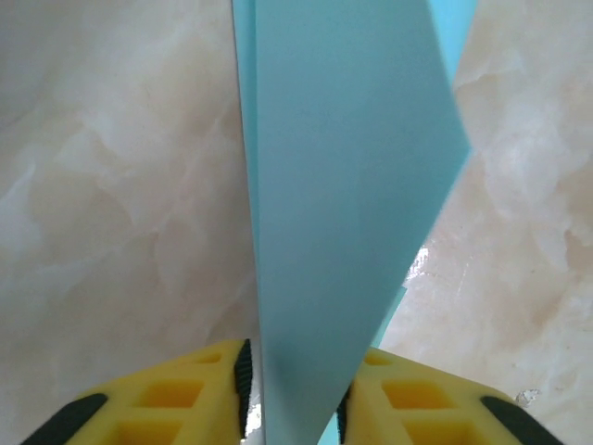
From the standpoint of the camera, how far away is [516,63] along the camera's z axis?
117mm

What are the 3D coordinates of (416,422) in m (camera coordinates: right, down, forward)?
(0.020, 0.031, 0.058)

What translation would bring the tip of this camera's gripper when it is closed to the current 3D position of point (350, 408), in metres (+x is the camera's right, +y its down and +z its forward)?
(0.012, 0.004, -0.018)

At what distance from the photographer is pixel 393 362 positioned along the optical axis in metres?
0.077

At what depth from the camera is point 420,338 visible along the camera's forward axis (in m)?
0.120

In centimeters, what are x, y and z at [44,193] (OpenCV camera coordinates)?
(-6.5, -0.9, 9.5)

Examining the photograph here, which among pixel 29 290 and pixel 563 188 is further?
pixel 563 188

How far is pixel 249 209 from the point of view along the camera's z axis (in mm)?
105

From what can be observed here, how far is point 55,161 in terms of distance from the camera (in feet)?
0.311

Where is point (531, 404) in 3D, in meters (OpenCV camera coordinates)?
(0.087, 0.065, 0.131)

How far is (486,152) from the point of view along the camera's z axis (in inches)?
4.64

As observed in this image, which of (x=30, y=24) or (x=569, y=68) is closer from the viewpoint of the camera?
(x=30, y=24)

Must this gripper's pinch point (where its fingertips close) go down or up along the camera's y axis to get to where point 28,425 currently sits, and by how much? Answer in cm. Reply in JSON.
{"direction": "down", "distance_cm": 2.1}

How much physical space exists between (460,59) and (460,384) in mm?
96

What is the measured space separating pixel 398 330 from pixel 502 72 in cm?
9.0

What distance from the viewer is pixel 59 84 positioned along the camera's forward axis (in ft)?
0.306

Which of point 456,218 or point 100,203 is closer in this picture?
point 100,203

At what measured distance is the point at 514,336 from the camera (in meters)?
0.127

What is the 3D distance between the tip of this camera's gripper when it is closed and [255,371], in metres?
0.023

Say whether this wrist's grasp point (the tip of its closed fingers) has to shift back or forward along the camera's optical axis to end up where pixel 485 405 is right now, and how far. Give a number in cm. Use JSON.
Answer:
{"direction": "back", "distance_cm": 3.3}

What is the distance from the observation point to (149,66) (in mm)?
97

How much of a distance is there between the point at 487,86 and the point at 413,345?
87 millimetres

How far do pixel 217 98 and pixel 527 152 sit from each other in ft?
0.335

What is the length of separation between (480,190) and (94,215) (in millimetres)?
117
